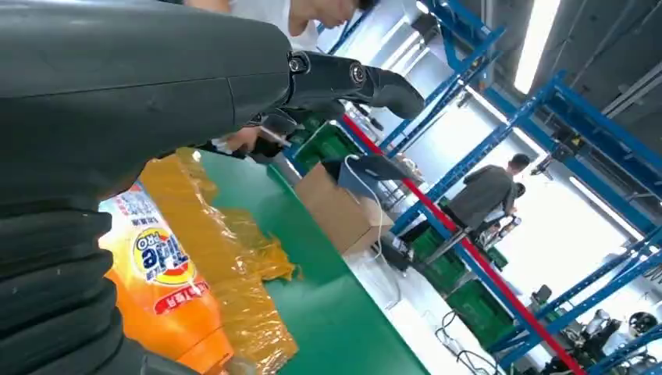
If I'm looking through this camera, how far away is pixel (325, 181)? 82.8 centimetres.
